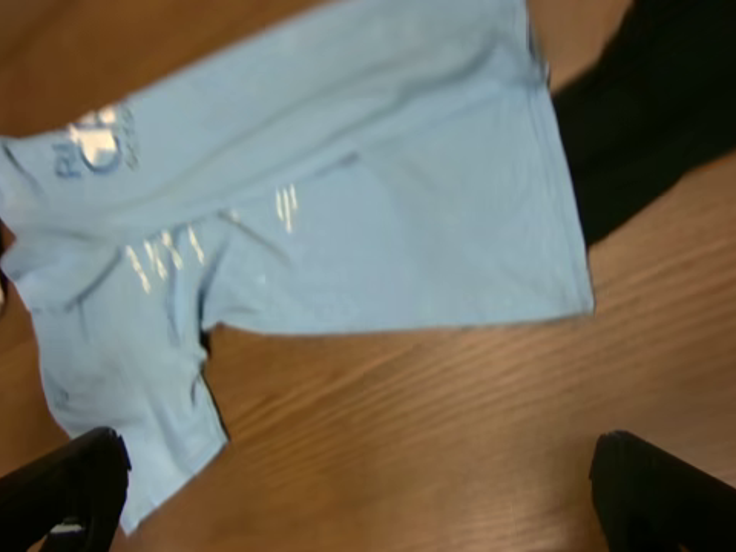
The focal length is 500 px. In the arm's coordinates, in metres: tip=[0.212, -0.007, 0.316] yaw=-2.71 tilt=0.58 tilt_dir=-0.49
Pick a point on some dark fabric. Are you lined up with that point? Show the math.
Dark fabric: pixel (709, 66)
Going straight down, the gripper lands at: (511, 328)
Offset right in the image ≈ 0.132 m
Offset up in the image ≈ 0.183 m
Image right, in the arm's axes = (cos(yaw), sin(yaw)) = (cos(-2.71), sin(-2.71)) = (-0.908, -0.418)
Image up, in the arm's axes = (-sin(yaw), cos(yaw)) = (0.418, -0.908)
Move = offset right × image right + offset up × image up = 0.132 × (-0.908, -0.418) + 0.183 × (0.418, -0.908) = (-0.043, -0.221) m
Goal = tip + move = (0.212, -0.007) + (-0.043, -0.221) = (0.169, -0.228) m
Distance to move = √((-0.043)² + (-0.221)²) = 0.225 m
Lined up (within 0.02 m)? 0.225 ≥ 0.02, so no
